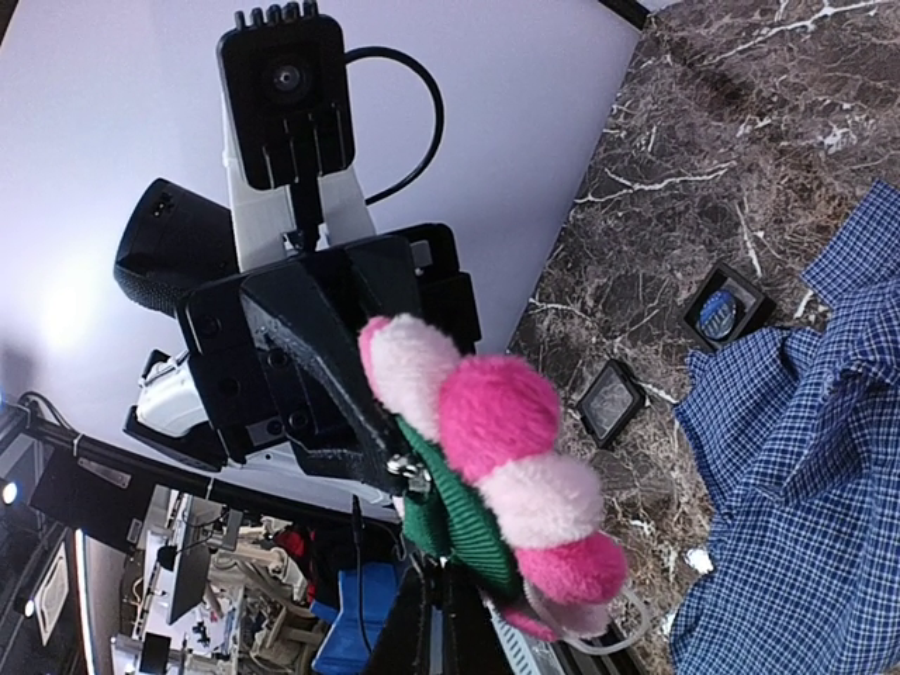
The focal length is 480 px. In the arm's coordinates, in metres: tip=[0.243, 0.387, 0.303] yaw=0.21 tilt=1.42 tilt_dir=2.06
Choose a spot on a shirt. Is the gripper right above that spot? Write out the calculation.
Shirt: at (789, 415)
Spot straight below the gripper: (821, 594)
Error right in the picture ≈ 0.026 m, after correcting for the viewing angle (in raw pixels, the point is left of the landing spot)
Error up in the picture ≈ 0.100 m
Picture right, in the arm's axes = (cos(yaw), sin(yaw)) = (cos(0.21), sin(0.21)) = (0.978, 0.208)
Picture up, in the arm's axes = (-sin(yaw), cos(yaw)) = (-0.208, 0.978)
Move = error right · picture right + error up · picture up = 0.026 · (0.978, 0.208) + 0.100 · (-0.208, 0.978) = (0.005, 0.103) m
Target = tip + move = (0.243, 0.387) + (0.005, 0.103) = (0.248, 0.490) m
Length of the move = √(0.005² + 0.103²) = 0.103 m
Lined up (within 0.02 m)? 0.103 ≥ 0.02, so no
